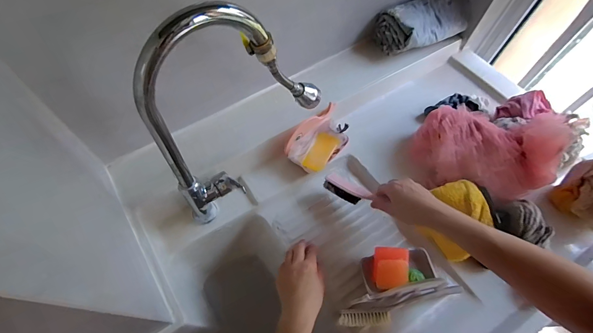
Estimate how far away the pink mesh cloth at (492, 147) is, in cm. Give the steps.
Endpoints: (410, 147), (563, 157)
True span ≈ 30.2 cm
Apparent span = √((563 - 410)² + (157 - 147)²) = 153 px
Focal length ≈ 300 px
Depth = focal length · true span / apparent span = 300 · 30.2 / 153 = 59.2 cm
